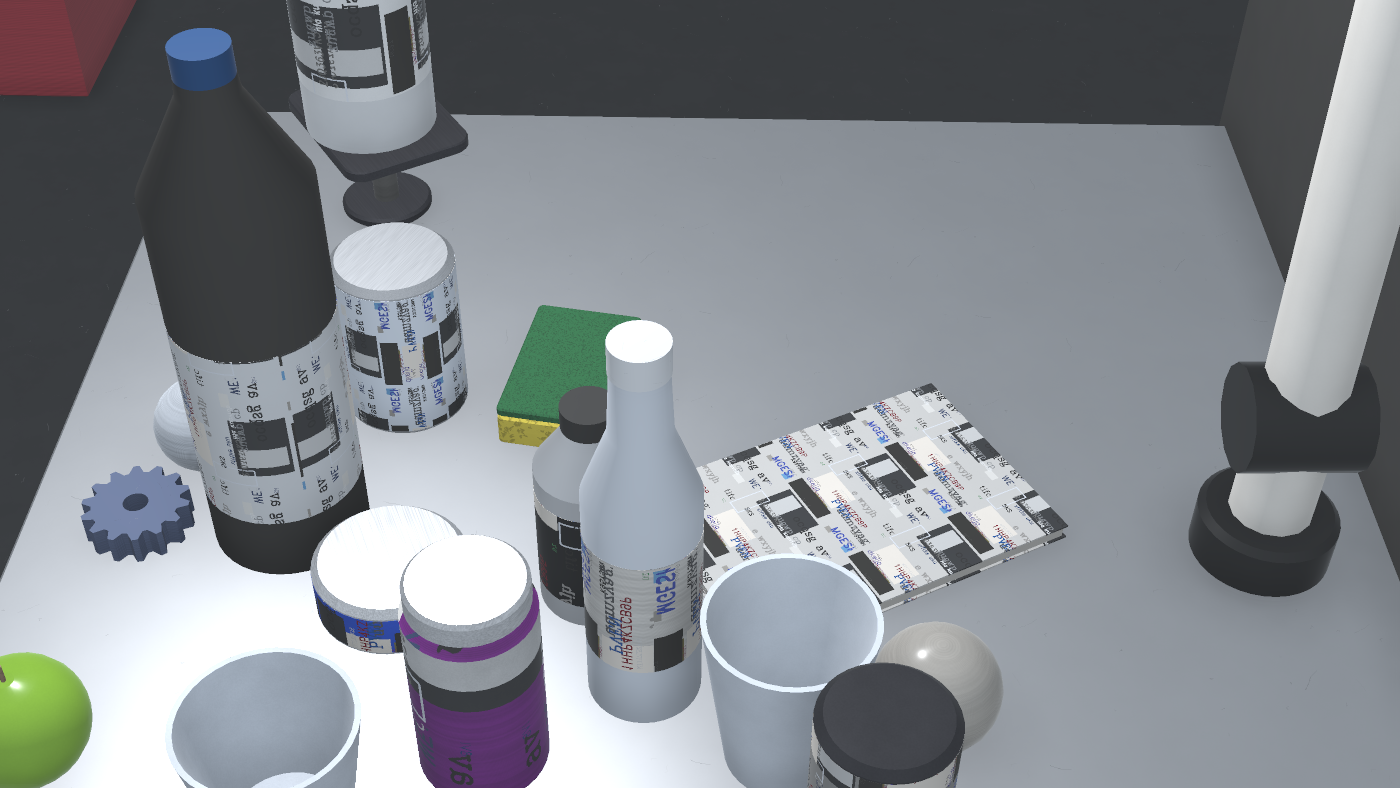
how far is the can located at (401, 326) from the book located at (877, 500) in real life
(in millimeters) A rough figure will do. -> ~293 mm
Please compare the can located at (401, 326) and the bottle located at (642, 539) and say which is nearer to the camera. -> The bottle
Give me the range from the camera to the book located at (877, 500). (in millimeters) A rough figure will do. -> ~1031 mm
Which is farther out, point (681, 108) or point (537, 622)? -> Point (681, 108)
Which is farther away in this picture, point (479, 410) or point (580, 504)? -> Point (479, 410)
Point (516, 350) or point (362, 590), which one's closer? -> Point (362, 590)
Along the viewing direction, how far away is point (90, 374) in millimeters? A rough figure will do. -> ~1122 mm
